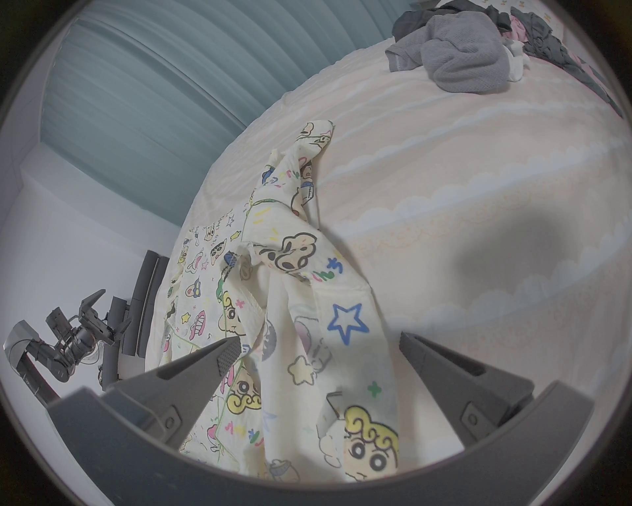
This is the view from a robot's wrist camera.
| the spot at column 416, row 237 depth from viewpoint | 10.1 cm |
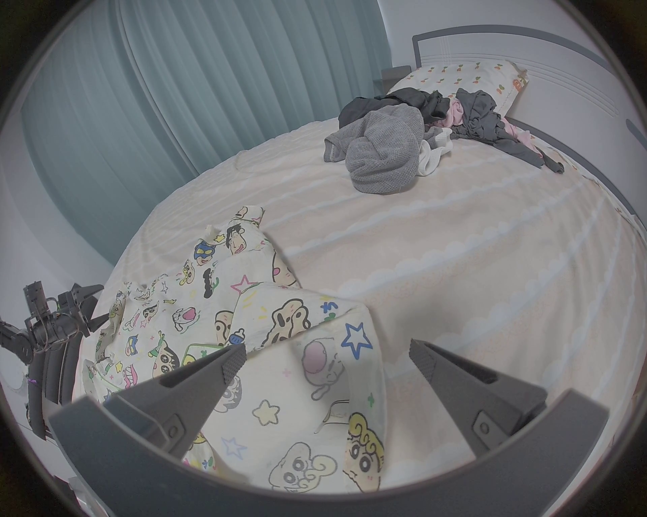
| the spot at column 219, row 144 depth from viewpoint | 99.9 cm |
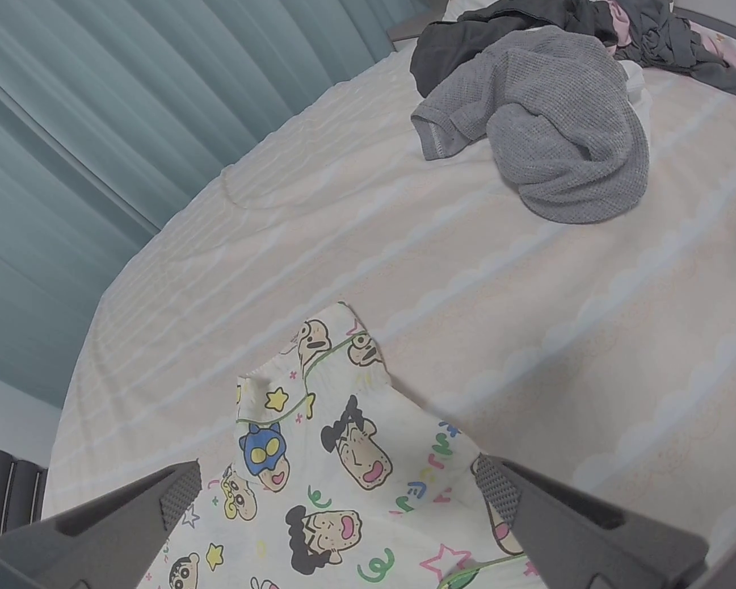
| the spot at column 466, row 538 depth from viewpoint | 11.5 cm |
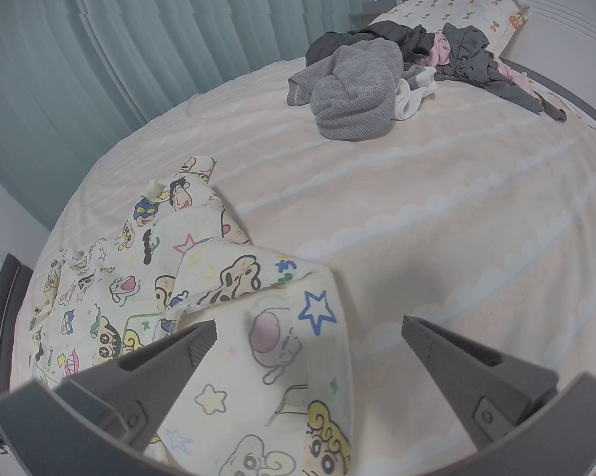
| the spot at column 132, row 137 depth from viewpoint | 75.3 cm |
